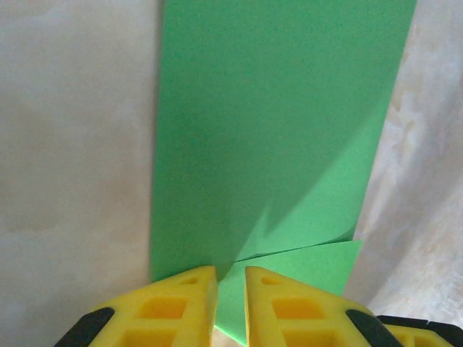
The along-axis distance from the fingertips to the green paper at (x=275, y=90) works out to 21 mm.
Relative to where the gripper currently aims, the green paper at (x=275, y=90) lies 14 mm to the right and 57 mm up.
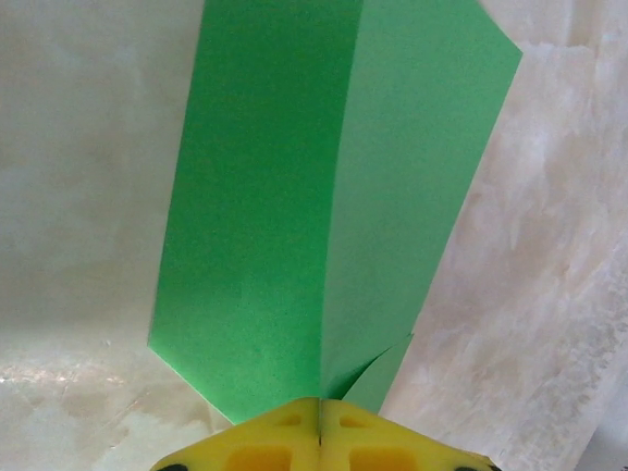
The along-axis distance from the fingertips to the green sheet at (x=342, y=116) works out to 48 mm.
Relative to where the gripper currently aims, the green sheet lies 5 mm to the right and 58 mm up.
